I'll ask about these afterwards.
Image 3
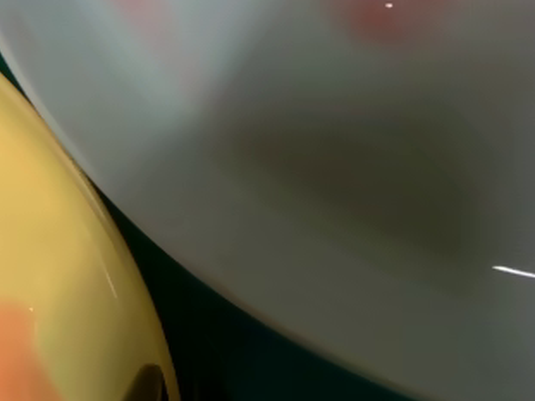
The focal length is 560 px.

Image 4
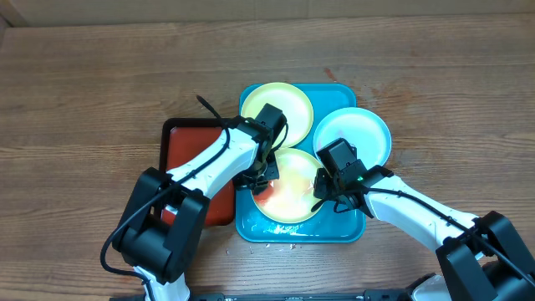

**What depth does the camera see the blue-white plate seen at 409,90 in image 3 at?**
0.088 meters

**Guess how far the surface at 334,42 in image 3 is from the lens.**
0.089 meters

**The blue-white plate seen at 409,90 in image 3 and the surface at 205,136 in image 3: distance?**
0.032 meters

